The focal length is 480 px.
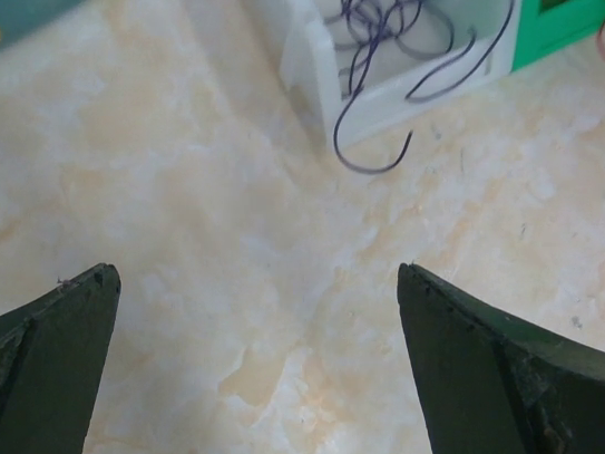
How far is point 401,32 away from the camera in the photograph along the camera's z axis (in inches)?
12.35

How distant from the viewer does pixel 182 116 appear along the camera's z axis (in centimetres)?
29.1

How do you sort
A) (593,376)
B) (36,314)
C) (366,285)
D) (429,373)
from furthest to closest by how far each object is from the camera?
(366,285) → (429,373) → (36,314) → (593,376)

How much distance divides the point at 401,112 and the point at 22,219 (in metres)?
0.23

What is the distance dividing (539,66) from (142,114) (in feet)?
0.86

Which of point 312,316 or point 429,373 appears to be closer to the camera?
point 429,373

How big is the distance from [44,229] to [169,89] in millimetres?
114

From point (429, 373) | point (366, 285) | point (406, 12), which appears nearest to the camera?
point (429, 373)

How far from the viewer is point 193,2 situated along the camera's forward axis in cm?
30.1

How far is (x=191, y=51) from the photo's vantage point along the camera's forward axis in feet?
0.97

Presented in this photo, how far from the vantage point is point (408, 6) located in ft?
1.04

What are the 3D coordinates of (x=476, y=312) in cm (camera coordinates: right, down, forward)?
(3.6, 1.8, 10.6)

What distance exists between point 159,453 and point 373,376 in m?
0.13

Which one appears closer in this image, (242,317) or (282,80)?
(242,317)

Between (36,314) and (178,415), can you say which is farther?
(178,415)

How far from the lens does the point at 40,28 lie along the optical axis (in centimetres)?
28.4

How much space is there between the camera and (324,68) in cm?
23.6

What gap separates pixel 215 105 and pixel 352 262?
12.8cm

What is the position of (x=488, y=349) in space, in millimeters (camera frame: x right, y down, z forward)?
(35, 23, 95)

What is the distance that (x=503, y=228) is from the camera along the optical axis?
31.3 centimetres

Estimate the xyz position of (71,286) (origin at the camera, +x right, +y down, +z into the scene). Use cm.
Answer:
(-5.8, 1.5, 11.7)

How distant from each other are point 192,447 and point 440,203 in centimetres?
20.7

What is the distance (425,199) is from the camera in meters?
0.31
